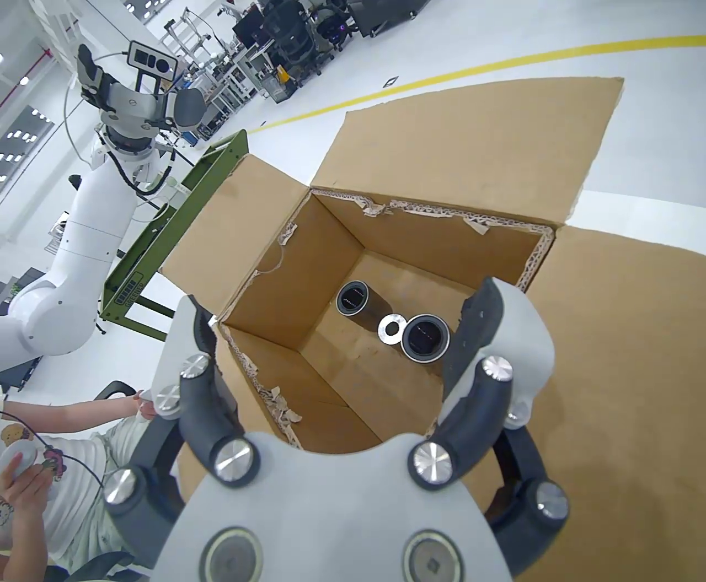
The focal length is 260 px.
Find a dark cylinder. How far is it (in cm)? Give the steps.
Pixel: (424, 339)
Edges: (420, 363), (430, 314)
Apparent span = √((430 − 420)² + (363 − 314)²) = 50 px
True span ≈ 5.1 cm
Depth = focal length × true span / apparent span = 260 × 5.1 / 50 = 26.5 cm
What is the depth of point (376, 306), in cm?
34.2
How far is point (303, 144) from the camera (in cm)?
239.6
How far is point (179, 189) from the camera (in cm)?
81.0
